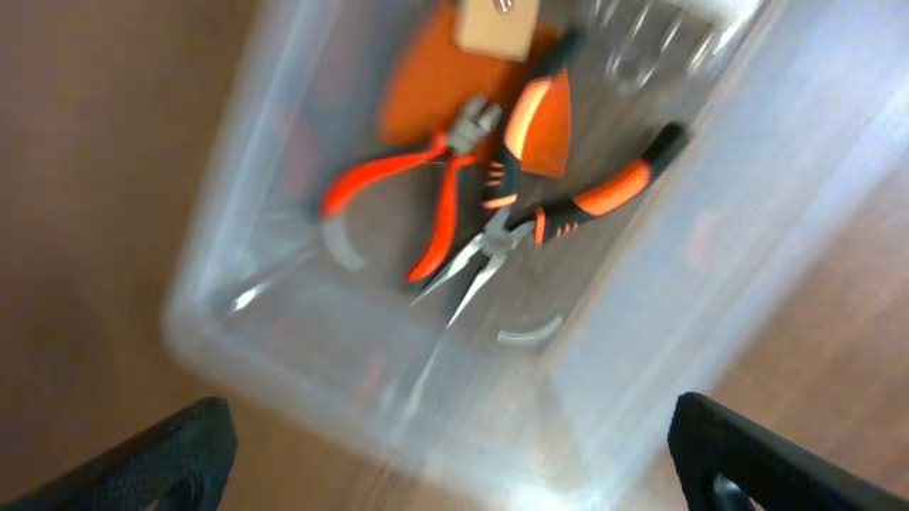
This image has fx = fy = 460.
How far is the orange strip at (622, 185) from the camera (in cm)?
22.1
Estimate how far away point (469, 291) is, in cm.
25.7
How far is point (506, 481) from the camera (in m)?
0.30
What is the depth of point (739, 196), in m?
0.24
